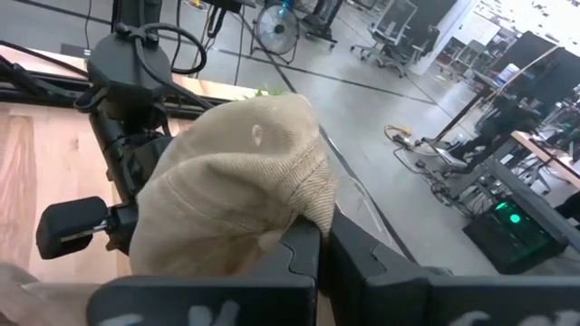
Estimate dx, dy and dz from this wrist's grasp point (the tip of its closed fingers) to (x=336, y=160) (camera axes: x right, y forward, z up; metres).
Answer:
(0.367, 2.325, 0.052)

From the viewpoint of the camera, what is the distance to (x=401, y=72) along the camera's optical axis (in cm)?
531.1

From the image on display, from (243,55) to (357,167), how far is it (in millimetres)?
1724

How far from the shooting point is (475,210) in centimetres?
260.4

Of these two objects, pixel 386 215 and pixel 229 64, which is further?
pixel 229 64

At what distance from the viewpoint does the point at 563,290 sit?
3.5cm

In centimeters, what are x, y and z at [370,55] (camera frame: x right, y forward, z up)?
(137.4, 508.1, 189.1)

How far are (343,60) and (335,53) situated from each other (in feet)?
0.565

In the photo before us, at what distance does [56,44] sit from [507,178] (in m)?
3.492

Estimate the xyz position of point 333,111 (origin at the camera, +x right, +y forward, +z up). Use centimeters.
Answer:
(44.3, 309.2, 55.6)

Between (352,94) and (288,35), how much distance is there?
1062mm

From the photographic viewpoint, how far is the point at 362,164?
8.462 ft

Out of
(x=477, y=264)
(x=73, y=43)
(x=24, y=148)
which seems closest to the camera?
(x=24, y=148)

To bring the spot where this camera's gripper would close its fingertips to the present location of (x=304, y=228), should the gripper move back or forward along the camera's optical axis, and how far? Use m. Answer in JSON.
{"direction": "back", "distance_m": 0.025}

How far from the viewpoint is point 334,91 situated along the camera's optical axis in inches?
137.98

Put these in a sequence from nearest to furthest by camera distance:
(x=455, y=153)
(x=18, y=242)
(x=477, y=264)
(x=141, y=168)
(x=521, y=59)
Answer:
(x=141, y=168), (x=18, y=242), (x=477, y=264), (x=521, y=59), (x=455, y=153)

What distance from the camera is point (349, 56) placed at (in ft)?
15.902

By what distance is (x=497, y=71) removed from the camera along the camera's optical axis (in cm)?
270.0

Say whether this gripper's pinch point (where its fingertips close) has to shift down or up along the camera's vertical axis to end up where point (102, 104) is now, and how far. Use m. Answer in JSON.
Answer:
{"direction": "up", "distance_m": 0.071}

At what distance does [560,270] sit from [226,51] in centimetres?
345.0

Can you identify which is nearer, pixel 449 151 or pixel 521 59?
pixel 521 59

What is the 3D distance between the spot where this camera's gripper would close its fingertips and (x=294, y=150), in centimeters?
2.7

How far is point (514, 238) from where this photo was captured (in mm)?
2187

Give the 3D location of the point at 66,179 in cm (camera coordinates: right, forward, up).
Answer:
(-33.1, 43.1, -2.2)

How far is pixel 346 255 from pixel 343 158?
8.122 ft

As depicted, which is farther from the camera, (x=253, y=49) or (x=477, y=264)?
(x=253, y=49)

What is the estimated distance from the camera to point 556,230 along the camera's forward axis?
6.650 ft
